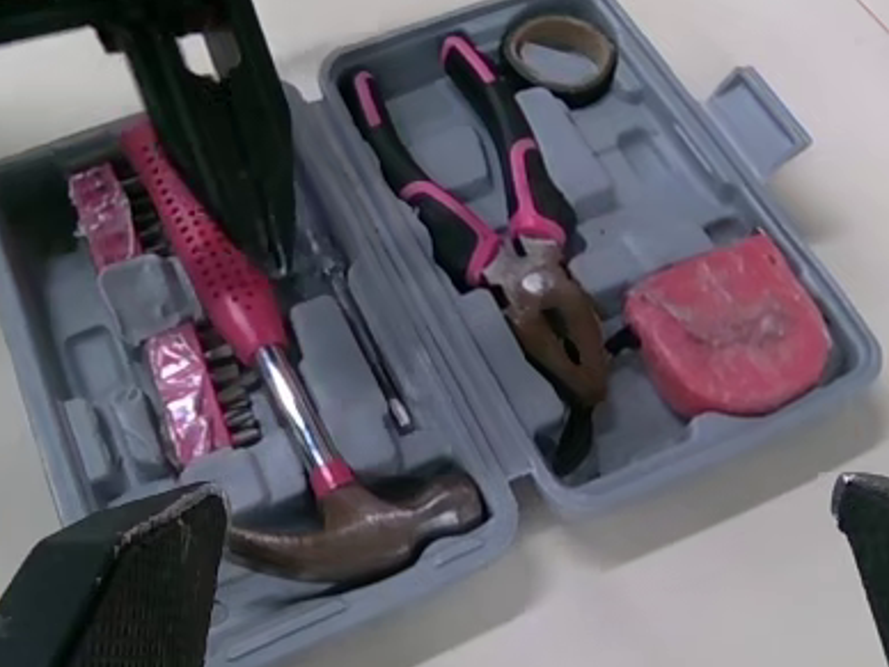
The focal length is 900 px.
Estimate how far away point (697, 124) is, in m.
0.319
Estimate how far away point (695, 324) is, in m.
0.283
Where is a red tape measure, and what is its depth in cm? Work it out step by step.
Pixel: (725, 317)
Edge pixels: (651, 371), (811, 296)
Span in pixels = sqrt((811 - 651)**2 + (371 - 296)**2) = 177 px
Physical span ~ 5.8 cm
Distance = focal length * physical span / span in pixels = 900 * 5.8 / 177 = 29.5 cm
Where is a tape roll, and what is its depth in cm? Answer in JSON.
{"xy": [553, 51], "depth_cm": 34.6}
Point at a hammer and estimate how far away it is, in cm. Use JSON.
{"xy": [363, 521], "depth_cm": 25.5}
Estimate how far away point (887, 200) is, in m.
0.325
